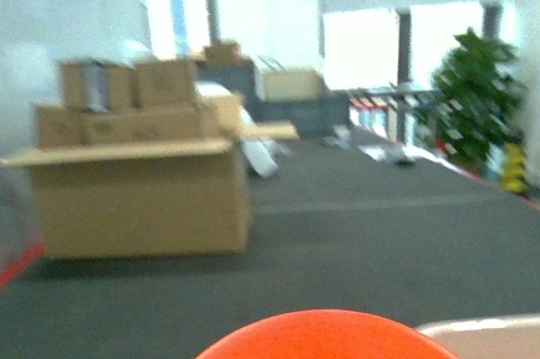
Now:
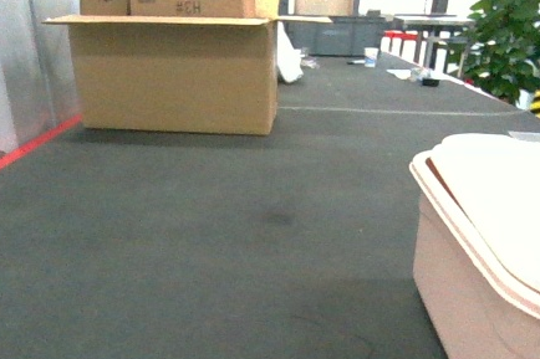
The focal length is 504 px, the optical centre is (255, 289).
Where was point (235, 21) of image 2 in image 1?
[195, 148]
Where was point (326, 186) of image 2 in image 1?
hidden
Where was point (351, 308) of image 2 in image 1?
out of view
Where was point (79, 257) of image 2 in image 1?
out of view
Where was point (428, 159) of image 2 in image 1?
hidden
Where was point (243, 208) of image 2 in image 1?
out of view
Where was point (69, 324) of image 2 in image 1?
out of view
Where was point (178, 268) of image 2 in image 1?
out of view
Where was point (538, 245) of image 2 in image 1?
out of view
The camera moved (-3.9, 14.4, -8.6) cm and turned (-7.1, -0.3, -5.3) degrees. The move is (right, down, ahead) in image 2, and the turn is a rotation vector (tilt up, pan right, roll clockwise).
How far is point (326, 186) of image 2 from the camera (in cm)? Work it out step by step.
Match in image 1: hidden, so can't triangulate
Estimated depth ~ 88.2 cm
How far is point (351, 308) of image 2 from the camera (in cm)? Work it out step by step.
Match in image 1: out of view, so can't triangulate
Estimated depth ~ 53.6 cm
